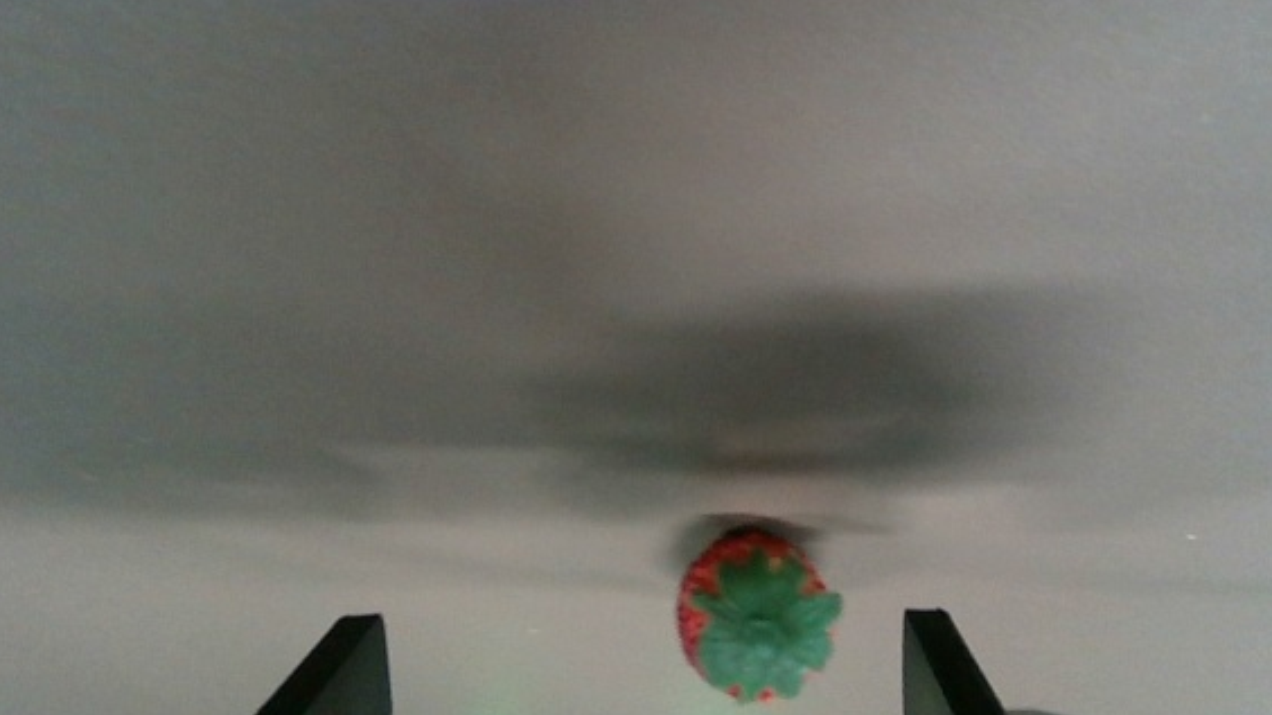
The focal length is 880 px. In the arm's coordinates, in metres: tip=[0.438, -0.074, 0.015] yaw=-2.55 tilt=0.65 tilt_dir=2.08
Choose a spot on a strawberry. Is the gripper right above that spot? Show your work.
Strawberry: at (756, 612)
Spot straight below the gripper: (656, 529)
Offset right in the picture ≈ 0.021 m
Offset up in the picture ≈ 0.003 m
Picture right, in the arm's axes = (cos(yaw), sin(yaw)) = (cos(-2.55), sin(-2.55)) = (-0.830, -0.558)
Picture up, in the arm's axes = (-sin(yaw), cos(yaw)) = (0.558, -0.830)
Move = offset right · picture right + offset up · picture up = 0.021 · (-0.830, -0.558) + 0.003 · (0.558, -0.830) = (-0.016, -0.014) m
Target = tip + move = (0.438, -0.074) + (-0.016, -0.014) = (0.422, -0.088) m
Distance to move = √((-0.016)² + (-0.014)²) = 0.021 m
Lined up (within 0.02 m)? 0.021 ≥ 0.02, so no
